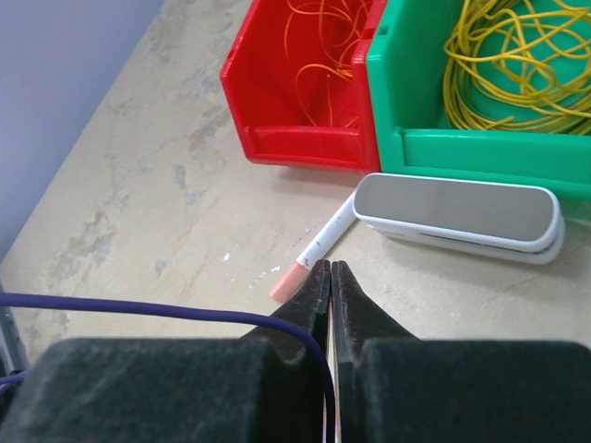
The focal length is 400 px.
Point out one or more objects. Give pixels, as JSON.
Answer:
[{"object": "purple cable", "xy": [166, 311]}]

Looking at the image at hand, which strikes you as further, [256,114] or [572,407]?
[256,114]

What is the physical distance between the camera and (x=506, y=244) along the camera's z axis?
0.17m

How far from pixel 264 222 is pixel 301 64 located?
0.13 m

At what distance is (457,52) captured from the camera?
0.23 metres

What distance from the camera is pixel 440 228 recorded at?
18.9cm

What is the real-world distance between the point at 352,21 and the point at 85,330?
38.1cm

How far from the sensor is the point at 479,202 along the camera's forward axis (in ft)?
0.59

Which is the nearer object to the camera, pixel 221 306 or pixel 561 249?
pixel 561 249

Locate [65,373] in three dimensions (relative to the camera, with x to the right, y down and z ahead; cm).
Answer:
(-1.9, 1.2, 3.4)

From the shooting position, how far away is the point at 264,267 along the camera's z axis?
30.1cm

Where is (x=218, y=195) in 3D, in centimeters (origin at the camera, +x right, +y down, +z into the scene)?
(-6.8, -2.3, 36.6)

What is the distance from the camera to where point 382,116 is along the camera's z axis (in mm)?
210

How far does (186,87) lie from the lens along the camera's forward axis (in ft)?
1.56

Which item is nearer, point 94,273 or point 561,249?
point 561,249

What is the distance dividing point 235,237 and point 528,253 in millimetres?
222

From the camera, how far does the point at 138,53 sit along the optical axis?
0.60m

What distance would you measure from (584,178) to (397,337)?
0.14 metres
